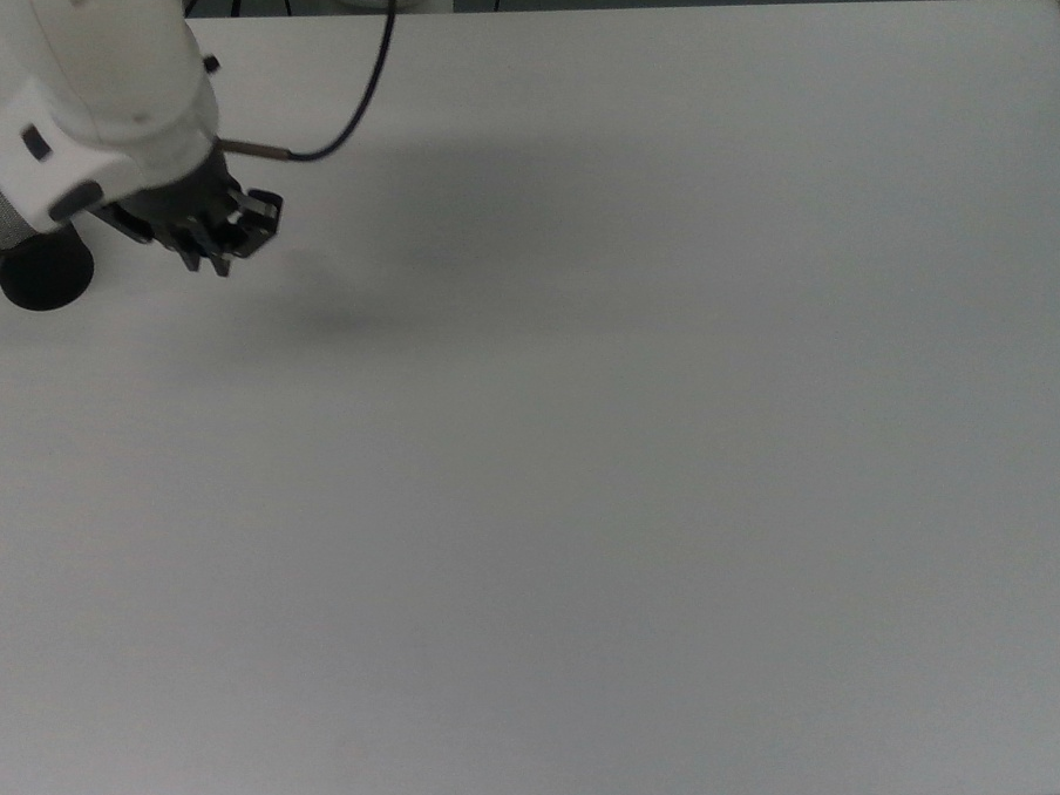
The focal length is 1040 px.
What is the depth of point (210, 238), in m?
0.70
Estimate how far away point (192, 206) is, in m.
0.64
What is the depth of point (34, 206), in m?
0.56
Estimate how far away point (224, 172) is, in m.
0.65
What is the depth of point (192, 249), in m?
0.76
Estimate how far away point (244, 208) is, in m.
0.68
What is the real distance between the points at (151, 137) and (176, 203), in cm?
7.9
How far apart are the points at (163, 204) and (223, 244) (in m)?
0.11
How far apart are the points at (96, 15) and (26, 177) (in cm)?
13.9
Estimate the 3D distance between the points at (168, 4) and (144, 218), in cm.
17.8
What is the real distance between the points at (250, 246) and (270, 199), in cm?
4.1
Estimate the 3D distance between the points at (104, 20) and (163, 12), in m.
0.03
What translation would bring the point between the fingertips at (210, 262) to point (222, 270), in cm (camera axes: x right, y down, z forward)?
1.2, 0.8, -1.5
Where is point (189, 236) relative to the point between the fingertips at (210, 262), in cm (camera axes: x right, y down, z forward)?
-0.7, -1.4, -3.2
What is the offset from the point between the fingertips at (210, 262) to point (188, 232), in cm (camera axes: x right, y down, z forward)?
-0.7, -1.6, -3.6
